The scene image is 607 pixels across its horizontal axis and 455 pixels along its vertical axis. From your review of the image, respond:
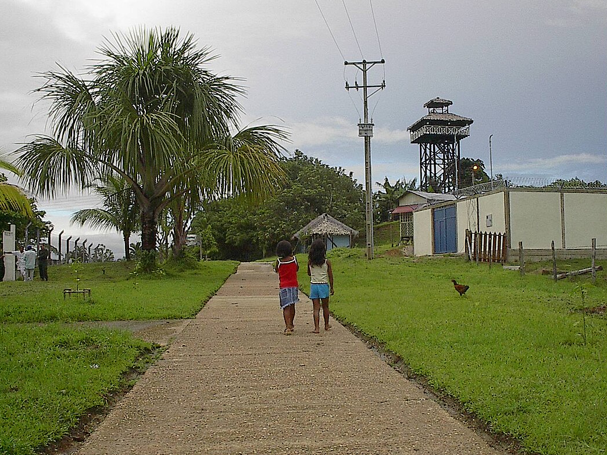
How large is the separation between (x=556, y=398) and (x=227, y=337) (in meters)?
5.32

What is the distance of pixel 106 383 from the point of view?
6.41 m

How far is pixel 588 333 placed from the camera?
8.41 metres

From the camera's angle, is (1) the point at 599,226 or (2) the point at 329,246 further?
(2) the point at 329,246

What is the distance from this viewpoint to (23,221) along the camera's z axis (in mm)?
29643

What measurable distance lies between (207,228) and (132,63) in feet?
103

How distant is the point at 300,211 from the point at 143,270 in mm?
30070

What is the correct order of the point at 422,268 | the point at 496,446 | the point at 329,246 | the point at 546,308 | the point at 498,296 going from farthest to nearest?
the point at 329,246 > the point at 422,268 > the point at 498,296 > the point at 546,308 > the point at 496,446

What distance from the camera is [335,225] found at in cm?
4689

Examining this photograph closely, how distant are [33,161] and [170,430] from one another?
55.5 feet

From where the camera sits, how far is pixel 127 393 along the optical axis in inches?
249

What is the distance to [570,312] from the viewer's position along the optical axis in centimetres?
1059

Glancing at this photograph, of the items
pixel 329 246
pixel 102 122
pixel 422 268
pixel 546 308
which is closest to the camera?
pixel 546 308

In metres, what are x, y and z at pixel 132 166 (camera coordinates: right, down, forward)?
(-5.19, -1.86, 20.19)

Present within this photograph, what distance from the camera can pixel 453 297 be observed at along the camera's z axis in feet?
43.2

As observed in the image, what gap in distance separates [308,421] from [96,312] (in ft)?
24.2

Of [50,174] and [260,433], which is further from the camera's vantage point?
[50,174]

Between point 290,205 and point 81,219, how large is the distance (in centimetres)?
2291

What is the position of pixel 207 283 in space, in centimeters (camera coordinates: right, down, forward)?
(-276, 163, 1915)

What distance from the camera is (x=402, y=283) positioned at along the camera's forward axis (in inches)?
676

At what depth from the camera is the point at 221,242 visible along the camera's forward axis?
54.0 m

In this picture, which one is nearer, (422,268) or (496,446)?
(496,446)

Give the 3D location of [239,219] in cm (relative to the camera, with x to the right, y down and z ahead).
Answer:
(-493, -59, 5130)
